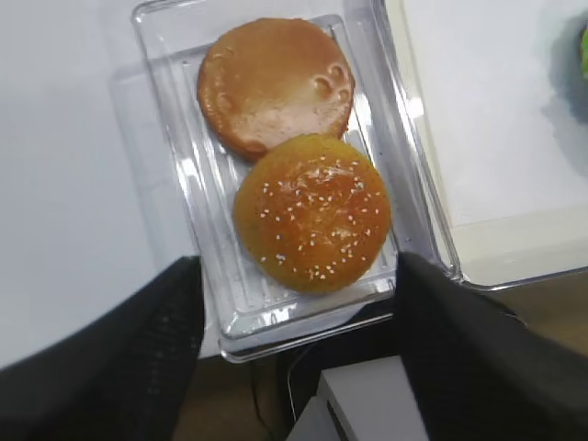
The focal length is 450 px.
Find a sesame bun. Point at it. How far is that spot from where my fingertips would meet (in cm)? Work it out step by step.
Where the fingertips would meet: pixel (299, 303), depth: about 12.1 cm
Sesame bun: pixel (313, 216), depth: about 23.1 cm
Ahead = object depth - fingertip depth = 23.1 - 12.1 = 11.0 cm
Right of the fingertips: about 0.8 cm
Down from the fingertips: about -1.9 cm
Straight-line distance = sqrt(ahead^2 + right^2 + down^2) = sqrt(11.0^2 + 0.8^2 + (-1.9)^2) = 11.2 cm
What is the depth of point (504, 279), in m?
0.28
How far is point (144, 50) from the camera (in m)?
0.30
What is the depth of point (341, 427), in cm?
81.6
